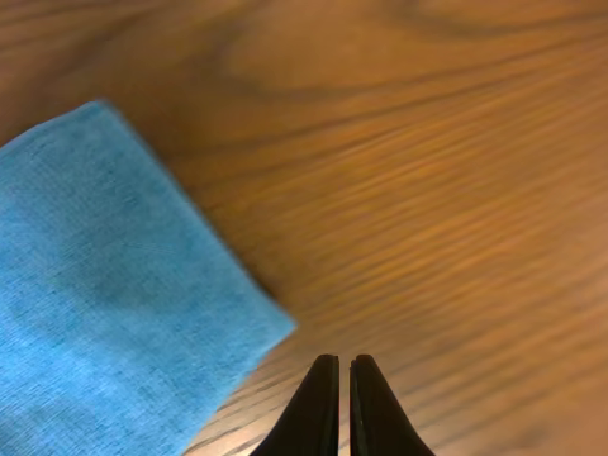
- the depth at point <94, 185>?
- 0.179 meters from the camera.
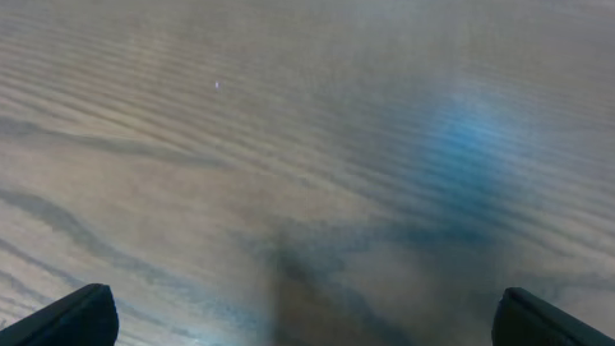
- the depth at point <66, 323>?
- 0.077 meters from the camera.
